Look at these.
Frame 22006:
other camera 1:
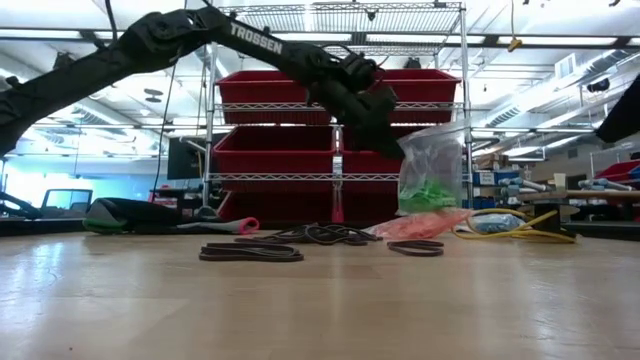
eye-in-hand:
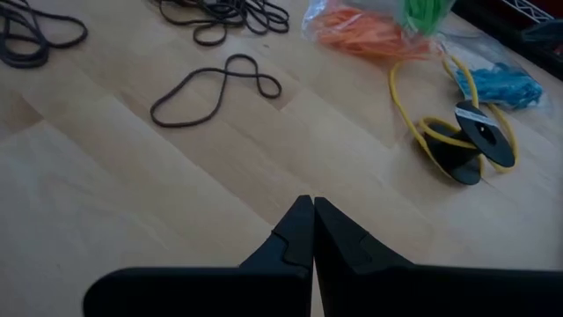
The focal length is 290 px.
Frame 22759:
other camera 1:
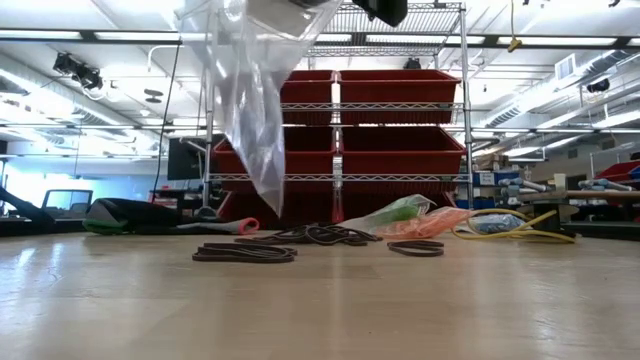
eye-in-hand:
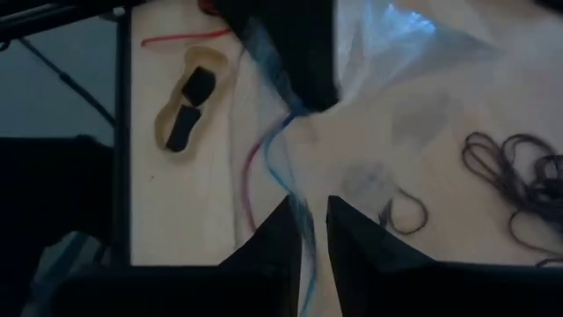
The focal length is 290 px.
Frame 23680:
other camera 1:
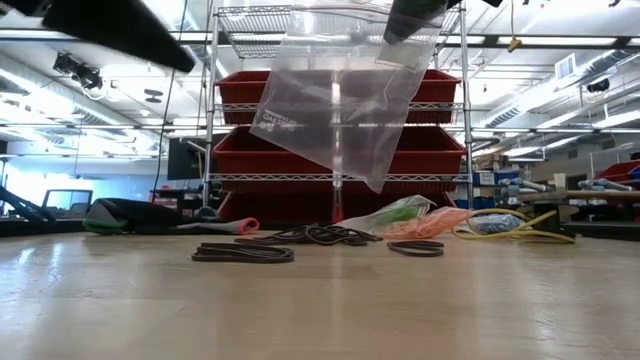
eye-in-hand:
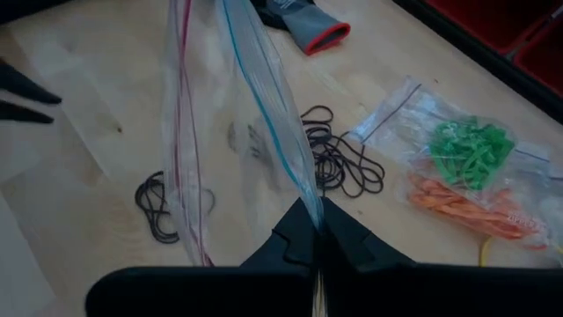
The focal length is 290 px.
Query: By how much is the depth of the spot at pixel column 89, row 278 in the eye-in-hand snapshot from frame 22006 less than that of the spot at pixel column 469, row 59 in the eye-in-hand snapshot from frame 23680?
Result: 29.2 cm
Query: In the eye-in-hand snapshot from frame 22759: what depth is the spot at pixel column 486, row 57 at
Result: approx. 30.4 cm
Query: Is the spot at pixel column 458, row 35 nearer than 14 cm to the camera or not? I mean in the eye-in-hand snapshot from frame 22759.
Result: no
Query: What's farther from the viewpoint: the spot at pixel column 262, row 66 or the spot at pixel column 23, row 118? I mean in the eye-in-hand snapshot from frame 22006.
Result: the spot at pixel column 262, row 66
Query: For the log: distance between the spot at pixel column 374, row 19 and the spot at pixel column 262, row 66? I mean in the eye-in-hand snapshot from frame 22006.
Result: approx. 13.7 cm
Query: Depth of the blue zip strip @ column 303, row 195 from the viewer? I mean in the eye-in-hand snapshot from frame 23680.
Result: approx. 10.0 cm
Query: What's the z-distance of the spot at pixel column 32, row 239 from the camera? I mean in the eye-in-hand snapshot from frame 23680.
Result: approx. 27.0 cm
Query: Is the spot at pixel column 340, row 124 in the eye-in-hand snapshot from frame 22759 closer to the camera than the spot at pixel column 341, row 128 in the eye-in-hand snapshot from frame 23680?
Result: yes
